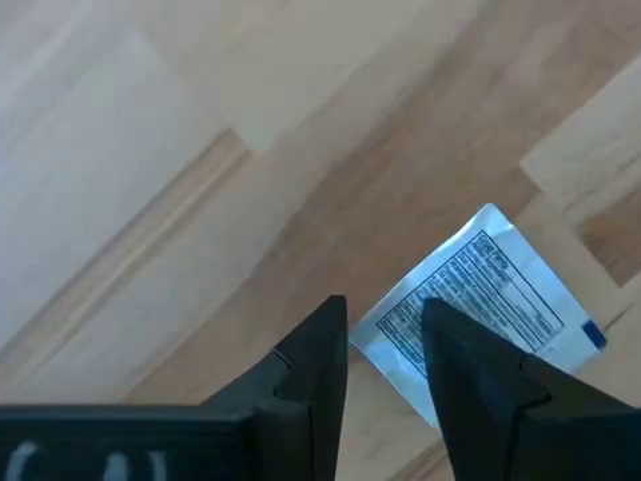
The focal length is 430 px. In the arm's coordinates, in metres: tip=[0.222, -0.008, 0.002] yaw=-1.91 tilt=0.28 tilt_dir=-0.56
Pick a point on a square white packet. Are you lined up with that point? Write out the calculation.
Square white packet: pixel (496, 289)
Going straight down, the gripper lands at: (382, 305)
Error right in the picture ≈ 0.032 m
Error up in the picture ≈ 0.005 m
Picture right, in the arm's axes = (cos(yaw), sin(yaw)) = (cos(-1.91), sin(-1.91)) = (-0.333, -0.943)
Picture up, in the arm's axes = (-sin(yaw), cos(yaw)) = (0.943, -0.333)
Move = error right × picture right + error up × picture up = 0.032 × (-0.333, -0.943) + 0.005 × (0.943, -0.333) = (-0.006, -0.032) m
Goal = tip + move = (0.222, -0.008) + (-0.006, -0.032) = (0.216, -0.040) m
Length of the move = √((-0.006)² + (-0.032)²) = 0.033 m
Lined up (within 0.02 m)? 0.033 ≥ 0.02, so no
